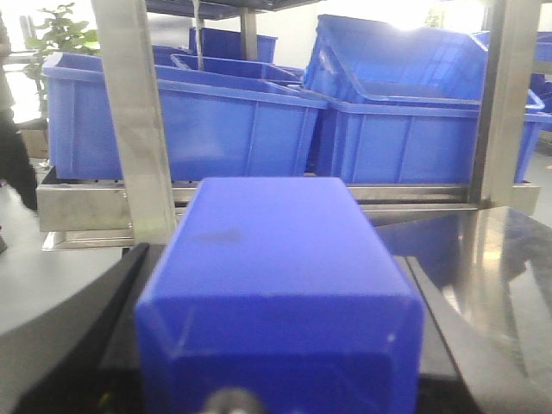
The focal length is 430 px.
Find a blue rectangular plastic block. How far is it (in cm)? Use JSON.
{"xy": [281, 294], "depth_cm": 6.9}
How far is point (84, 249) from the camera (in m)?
0.67
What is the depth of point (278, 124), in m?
0.76
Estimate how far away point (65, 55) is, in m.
0.78
